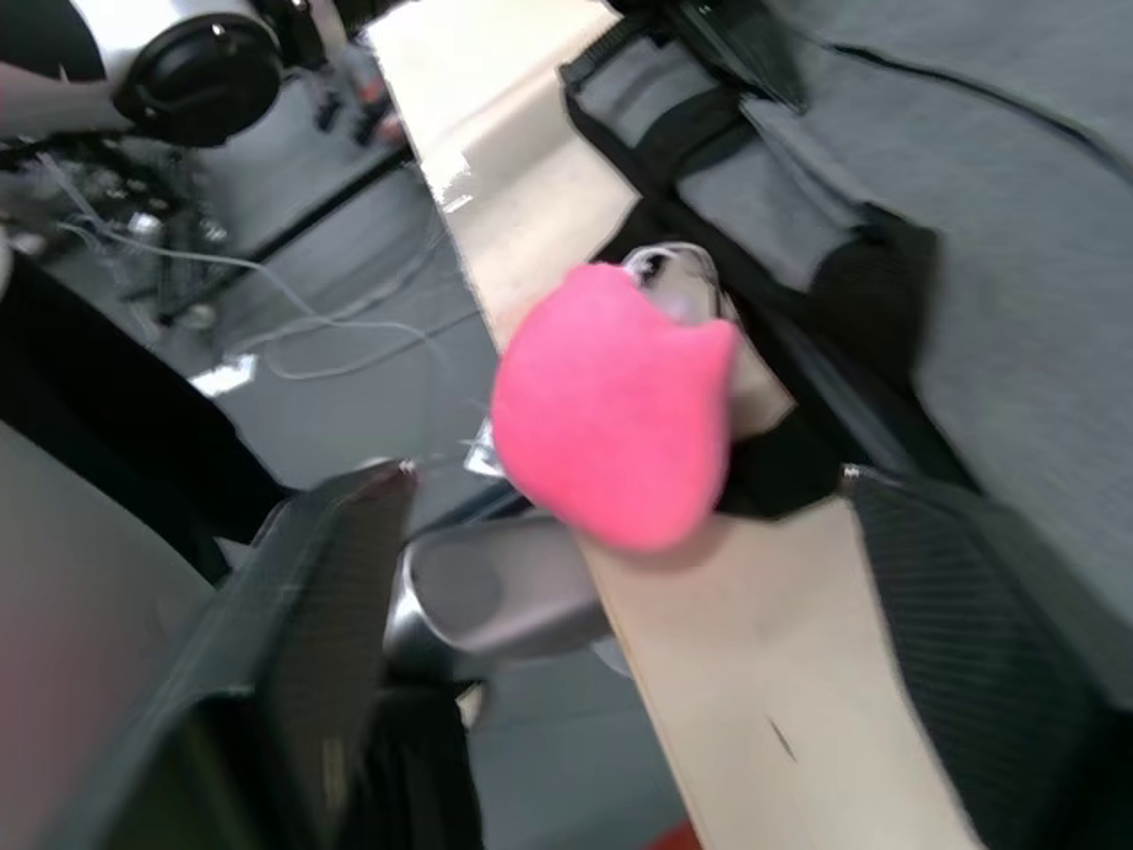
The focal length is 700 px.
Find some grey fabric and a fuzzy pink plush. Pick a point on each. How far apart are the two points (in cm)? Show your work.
Grey fabric: pixel (1024, 372), depth ≈ 17.2 cm
Fuzzy pink plush: pixel (611, 390), depth ≈ 21.6 cm
Difference in the image plane ≈ 10.0 cm
Depth difference = 21.6 - 17.2 = 4.4 cm
Total distance = √(difference in the image plane² + depth difference²) = √(10.0² + 4.4²) = 10.9 cm
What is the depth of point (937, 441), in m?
0.187
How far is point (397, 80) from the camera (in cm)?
45.6
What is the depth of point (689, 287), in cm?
24.3
